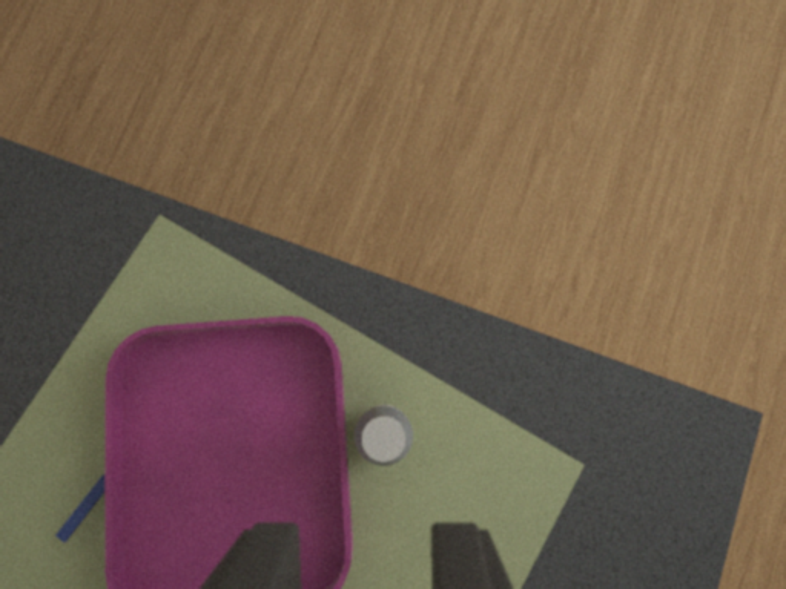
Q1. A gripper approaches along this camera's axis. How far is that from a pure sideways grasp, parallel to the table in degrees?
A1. 80 degrees

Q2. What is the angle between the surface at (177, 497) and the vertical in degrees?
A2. 90 degrees

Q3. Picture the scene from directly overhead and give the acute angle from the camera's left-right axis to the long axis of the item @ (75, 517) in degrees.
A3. 54 degrees

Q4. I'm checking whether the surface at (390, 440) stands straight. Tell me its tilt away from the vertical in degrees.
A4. 90 degrees

